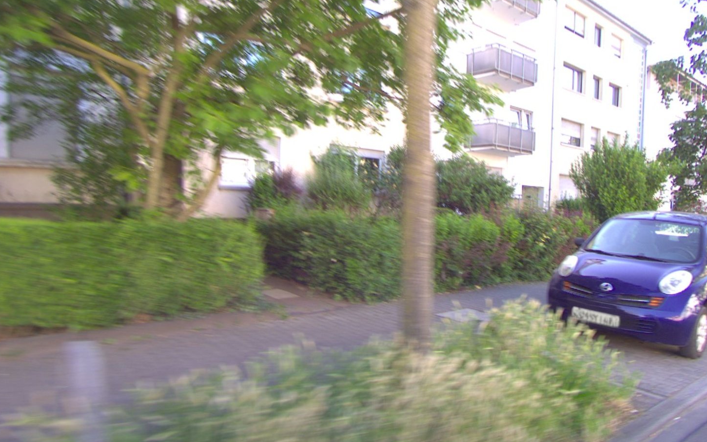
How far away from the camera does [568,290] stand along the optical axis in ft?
18.3

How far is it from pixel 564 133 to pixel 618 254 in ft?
75.4

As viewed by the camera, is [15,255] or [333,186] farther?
[333,186]

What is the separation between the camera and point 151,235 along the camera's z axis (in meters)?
5.02

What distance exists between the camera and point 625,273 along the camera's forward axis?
5.24 metres

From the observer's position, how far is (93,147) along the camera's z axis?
7974 mm

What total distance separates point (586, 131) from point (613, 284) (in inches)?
901

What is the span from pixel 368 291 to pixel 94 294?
3596 millimetres

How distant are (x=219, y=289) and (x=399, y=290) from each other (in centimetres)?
299

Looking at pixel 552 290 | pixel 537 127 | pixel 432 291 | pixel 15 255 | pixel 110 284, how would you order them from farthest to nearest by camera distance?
pixel 537 127
pixel 432 291
pixel 552 290
pixel 110 284
pixel 15 255

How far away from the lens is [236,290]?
5.77 meters

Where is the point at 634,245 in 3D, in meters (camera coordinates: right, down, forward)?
(4.12, 0.35, 6.88)

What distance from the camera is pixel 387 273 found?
7.45 metres

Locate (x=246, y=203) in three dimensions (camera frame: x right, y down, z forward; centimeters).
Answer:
(-283, -45, 1306)

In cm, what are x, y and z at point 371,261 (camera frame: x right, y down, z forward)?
(27, 57, 715)

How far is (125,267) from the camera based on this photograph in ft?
16.1

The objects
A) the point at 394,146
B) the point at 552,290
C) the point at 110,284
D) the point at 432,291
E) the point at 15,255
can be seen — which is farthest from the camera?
the point at 394,146

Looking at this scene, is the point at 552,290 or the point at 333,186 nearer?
the point at 552,290

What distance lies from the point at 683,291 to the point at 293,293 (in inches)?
195

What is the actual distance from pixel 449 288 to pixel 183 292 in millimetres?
4543

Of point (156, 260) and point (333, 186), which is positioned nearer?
point (156, 260)

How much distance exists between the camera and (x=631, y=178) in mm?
12092

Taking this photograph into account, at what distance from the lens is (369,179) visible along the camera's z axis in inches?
536
